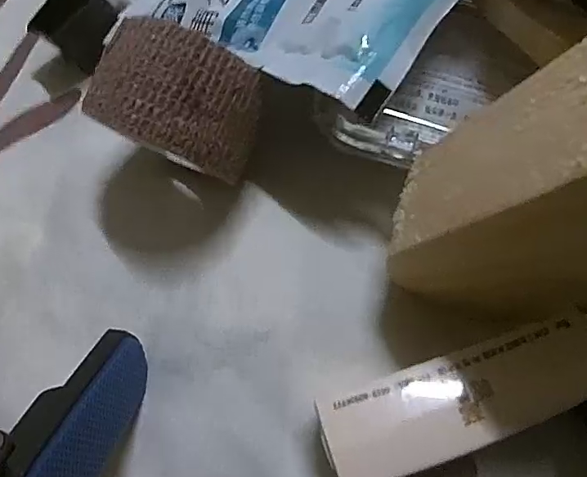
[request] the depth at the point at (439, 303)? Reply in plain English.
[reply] The camera sees the point at (439, 303) at a depth of 4.3 in.
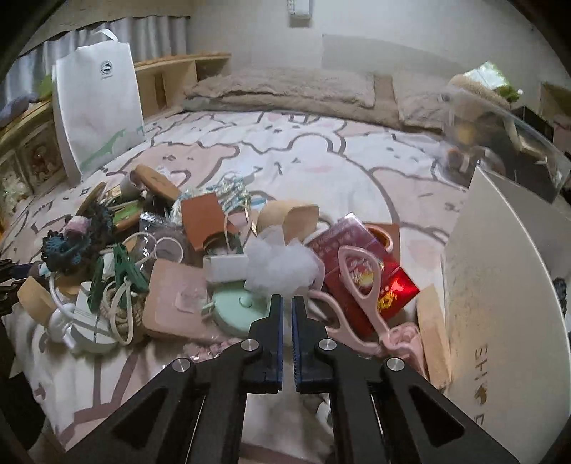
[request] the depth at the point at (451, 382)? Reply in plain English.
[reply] The camera sees the point at (451, 382) at a depth of 4.0 in.
